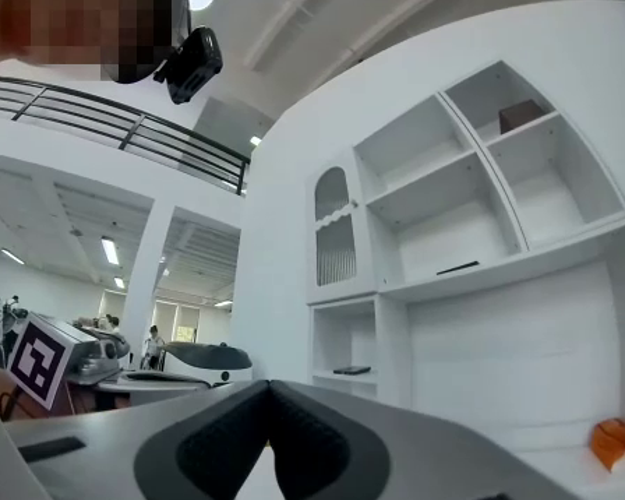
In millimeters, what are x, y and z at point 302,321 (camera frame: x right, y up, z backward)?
(-51, -394, -1116)

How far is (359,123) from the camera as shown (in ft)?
4.176

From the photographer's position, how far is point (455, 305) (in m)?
0.639

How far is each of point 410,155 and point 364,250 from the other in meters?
0.557

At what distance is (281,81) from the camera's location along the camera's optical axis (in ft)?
10.547

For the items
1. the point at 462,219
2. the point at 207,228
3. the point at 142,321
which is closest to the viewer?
the point at 462,219

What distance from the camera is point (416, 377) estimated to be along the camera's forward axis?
2.080ft

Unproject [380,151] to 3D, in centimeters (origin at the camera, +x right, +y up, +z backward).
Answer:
(30.0, 42.6, -88.7)

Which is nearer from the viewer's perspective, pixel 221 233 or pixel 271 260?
pixel 271 260

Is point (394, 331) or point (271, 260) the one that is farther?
point (271, 260)

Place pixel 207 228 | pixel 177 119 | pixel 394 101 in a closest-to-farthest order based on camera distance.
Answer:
pixel 394 101
pixel 207 228
pixel 177 119

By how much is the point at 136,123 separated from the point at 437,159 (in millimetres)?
2907

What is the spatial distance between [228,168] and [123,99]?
1.928m

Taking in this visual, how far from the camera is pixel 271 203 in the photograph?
71.92 inches

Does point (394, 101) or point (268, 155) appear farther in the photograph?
point (268, 155)

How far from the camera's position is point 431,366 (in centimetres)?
61.7

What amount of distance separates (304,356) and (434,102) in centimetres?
124.5

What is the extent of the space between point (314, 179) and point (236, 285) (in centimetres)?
132.6

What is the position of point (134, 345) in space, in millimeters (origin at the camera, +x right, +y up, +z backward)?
(-1333, -715, -1149)

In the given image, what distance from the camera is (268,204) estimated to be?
1.856 meters

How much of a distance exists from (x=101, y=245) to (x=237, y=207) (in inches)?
108.18

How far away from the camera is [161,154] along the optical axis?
6.580 feet

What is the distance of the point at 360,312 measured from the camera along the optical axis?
800mm
